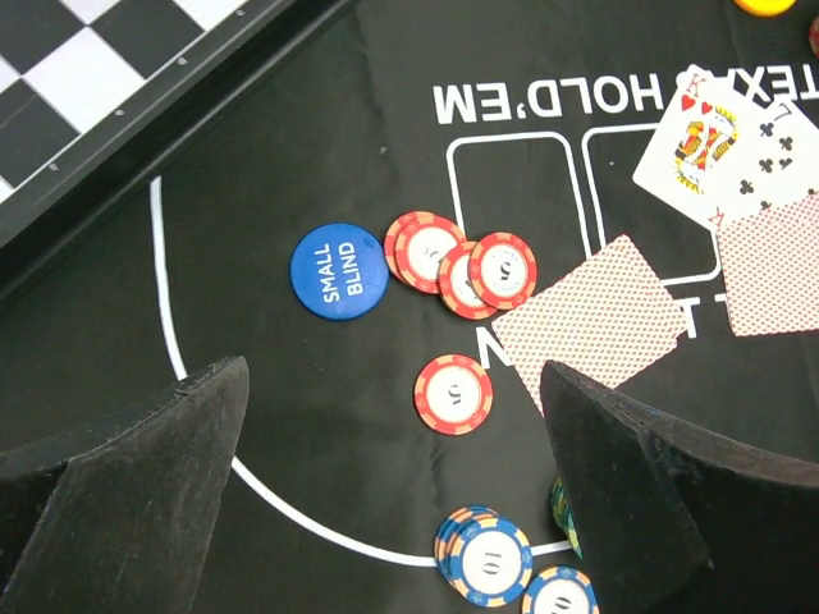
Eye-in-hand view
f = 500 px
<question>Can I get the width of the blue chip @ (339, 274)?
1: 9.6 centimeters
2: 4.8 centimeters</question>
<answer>2</answer>
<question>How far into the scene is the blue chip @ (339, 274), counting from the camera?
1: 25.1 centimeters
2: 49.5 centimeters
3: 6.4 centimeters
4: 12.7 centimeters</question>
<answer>1</answer>
